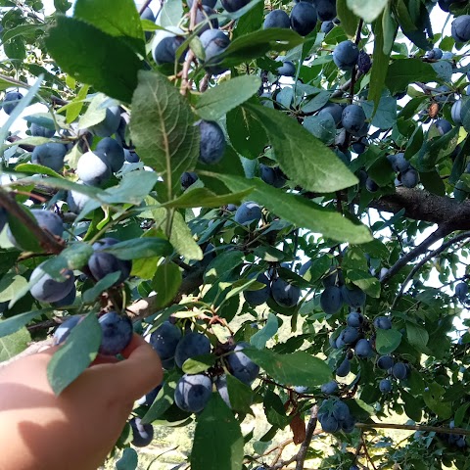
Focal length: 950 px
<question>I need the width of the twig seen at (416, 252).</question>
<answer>about 1.0cm</answer>
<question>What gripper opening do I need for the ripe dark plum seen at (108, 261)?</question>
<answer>about 2.5cm</answer>
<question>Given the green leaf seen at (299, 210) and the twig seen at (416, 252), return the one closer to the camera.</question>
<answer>the green leaf</answer>
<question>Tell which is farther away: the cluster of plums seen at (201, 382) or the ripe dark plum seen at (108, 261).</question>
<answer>the cluster of plums</answer>
